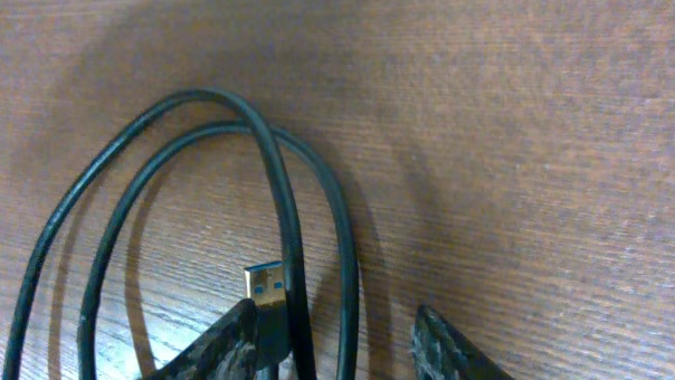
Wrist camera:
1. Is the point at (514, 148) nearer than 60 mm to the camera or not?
no
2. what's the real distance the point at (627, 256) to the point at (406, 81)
Just about 8.4 cm.
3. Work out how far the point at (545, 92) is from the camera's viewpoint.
11.0 cm or so.
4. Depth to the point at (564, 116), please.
The camera is 10.7 cm from the point at (564, 116).
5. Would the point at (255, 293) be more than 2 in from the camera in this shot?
yes
